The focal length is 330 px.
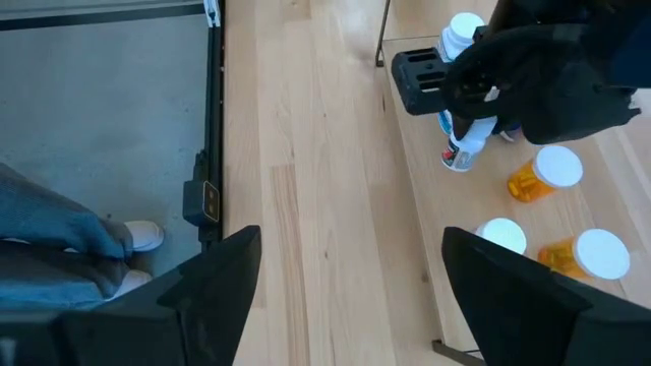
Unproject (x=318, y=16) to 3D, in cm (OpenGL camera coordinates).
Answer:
(-0.9, 27.9, -55.2)

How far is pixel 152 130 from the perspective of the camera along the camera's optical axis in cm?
143.9

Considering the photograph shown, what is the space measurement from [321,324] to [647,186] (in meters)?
0.465

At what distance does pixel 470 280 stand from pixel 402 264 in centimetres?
32.7

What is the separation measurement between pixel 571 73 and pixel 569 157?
6.83 inches

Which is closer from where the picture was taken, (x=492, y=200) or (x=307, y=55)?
(x=492, y=200)

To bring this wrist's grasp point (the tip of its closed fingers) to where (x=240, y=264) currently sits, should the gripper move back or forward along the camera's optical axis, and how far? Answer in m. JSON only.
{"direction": "back", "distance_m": 0.026}

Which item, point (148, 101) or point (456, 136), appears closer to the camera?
point (456, 136)

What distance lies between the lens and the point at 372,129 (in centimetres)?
47.4

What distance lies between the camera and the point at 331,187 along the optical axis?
1.457 feet

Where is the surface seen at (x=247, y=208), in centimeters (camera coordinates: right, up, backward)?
(-10.1, -3.6, -43.7)

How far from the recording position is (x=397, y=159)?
45.7 centimetres

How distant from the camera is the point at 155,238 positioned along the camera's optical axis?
124.2 centimetres

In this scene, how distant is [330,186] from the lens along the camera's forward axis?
1.459 ft

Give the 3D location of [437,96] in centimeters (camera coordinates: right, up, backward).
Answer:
(8.4, 6.3, -24.2)

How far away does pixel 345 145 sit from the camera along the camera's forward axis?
46.5 cm

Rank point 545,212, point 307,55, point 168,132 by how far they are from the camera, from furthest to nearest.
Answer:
point 168,132
point 307,55
point 545,212

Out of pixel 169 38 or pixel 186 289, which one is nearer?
pixel 186 289

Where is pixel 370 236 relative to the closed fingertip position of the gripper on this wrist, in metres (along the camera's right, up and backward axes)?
(0.049, -0.050, -0.310)

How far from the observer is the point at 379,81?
503mm

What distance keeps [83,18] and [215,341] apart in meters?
2.192

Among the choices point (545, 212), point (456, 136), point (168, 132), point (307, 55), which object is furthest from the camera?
point (168, 132)

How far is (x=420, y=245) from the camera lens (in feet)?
1.356

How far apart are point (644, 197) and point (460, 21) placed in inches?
13.35

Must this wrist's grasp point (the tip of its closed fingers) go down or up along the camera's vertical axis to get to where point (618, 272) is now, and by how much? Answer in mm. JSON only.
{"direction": "down", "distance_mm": 62}

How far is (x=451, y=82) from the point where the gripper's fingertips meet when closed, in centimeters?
17.9

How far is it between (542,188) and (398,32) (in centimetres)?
33.6
